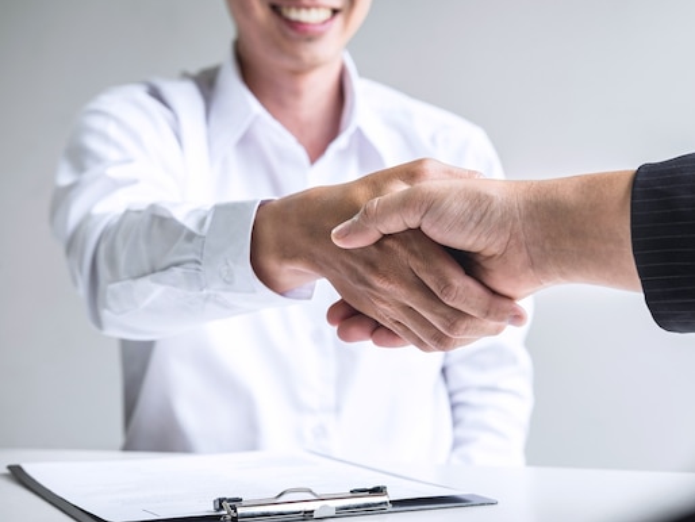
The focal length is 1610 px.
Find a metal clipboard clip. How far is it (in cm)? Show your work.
Pixel: (302, 506)
Opposite edges: (215, 510), (388, 499)
Apparent size = sqrt((388 - 215)^2 + (510 - 499)^2) = 173 px
Physical size ≈ 9.6 cm
Depth = focal length * physical size / apparent size = 1610 * 9.6 / 173 = 89.3 cm
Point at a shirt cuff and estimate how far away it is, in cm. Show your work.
Pixel: (237, 256)
Opposite edges: (212, 208), (267, 304)
Apparent size = sqrt((267 - 212)^2 + (304 - 208)^2) = 111 px
Physical size ≈ 7.8 cm
Depth = focal length * physical size / apparent size = 1610 * 7.8 / 111 = 113.1 cm
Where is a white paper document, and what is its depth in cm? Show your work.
Pixel: (207, 484)
Opposite edges: (41, 484), (459, 492)
Apparent size = sqrt((459 - 41)^2 + (492 - 484)^2) = 418 px
Physical size ≈ 25.5 cm
Depth = focal length * physical size / apparent size = 1610 * 25.5 / 418 = 98.2 cm
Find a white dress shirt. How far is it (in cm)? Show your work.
Pixel: (226, 319)
Opposite edges: (76, 125), (518, 461)
Apparent size = sqrt((518 - 76)^2 + (461 - 125)^2) = 555 px
Physical size ≈ 46.7 cm
Depth = focal length * physical size / apparent size = 1610 * 46.7 / 555 = 135.5 cm
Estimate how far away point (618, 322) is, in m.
1.802
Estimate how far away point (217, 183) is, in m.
1.409
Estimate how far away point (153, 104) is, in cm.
138.7
